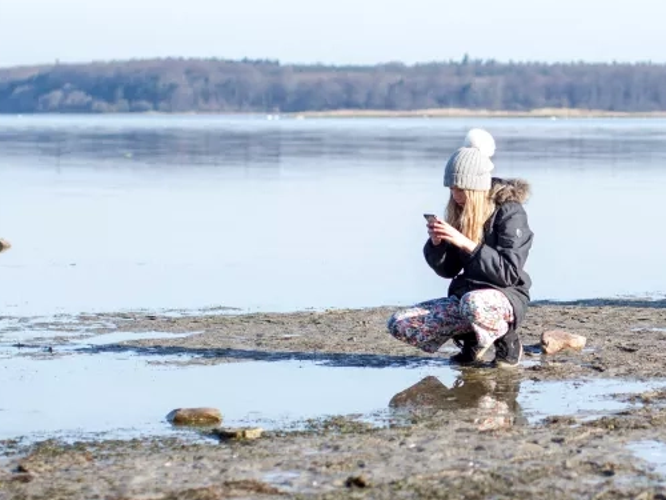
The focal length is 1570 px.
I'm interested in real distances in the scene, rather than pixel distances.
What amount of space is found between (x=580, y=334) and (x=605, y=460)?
4270mm

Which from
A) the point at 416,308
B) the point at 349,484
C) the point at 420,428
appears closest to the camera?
the point at 349,484

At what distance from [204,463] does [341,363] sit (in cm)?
310

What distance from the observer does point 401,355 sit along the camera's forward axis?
10043mm

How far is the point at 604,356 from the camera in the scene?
32.1 feet

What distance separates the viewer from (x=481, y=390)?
28.5 feet

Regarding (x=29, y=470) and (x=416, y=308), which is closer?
(x=29, y=470)

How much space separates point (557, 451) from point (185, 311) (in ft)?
20.8

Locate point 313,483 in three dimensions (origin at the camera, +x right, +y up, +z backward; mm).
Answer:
(-77, -930, -6282)

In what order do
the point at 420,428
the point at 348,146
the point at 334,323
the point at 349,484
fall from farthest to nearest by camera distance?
the point at 348,146 → the point at 334,323 → the point at 420,428 → the point at 349,484

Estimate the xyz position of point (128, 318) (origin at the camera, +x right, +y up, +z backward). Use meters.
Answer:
(-1.58, -0.53, -12.26)

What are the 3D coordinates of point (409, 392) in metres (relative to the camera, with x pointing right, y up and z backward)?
(0.42, -0.79, -8.68)

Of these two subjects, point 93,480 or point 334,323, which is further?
point 334,323

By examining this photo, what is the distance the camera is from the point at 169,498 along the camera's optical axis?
6050 mm

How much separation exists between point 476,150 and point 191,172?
94.9ft

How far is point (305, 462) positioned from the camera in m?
6.73

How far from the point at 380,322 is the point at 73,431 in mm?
4364

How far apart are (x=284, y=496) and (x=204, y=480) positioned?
46 centimetres

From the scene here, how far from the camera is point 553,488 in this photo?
6103mm

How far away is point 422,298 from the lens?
14207 mm

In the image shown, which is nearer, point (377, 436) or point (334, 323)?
point (377, 436)

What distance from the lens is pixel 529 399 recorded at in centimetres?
835

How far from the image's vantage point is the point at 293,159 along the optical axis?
44.8m
